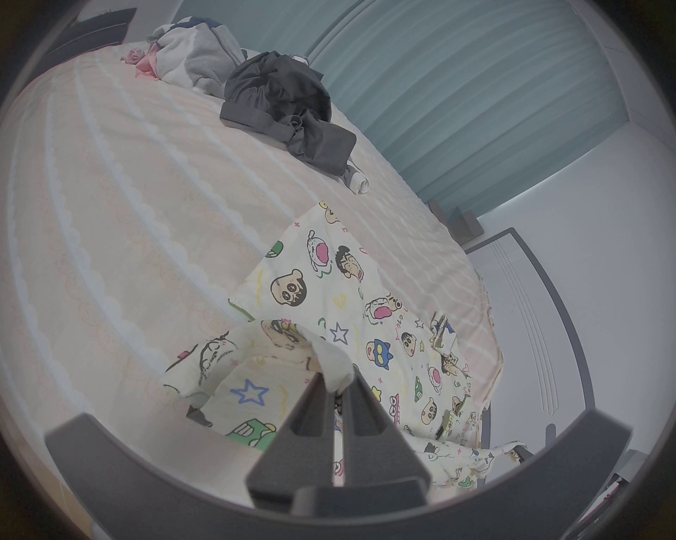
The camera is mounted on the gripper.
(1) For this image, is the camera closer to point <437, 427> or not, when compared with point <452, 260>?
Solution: Yes.
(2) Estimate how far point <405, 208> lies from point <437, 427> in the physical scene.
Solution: 28.4 inches.
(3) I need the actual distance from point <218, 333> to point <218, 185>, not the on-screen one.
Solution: 7.1 inches.
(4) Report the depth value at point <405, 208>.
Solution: 27.7 inches.
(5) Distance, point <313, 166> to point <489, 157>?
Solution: 58.2 inches.
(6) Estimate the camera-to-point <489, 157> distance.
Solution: 38.3 inches.
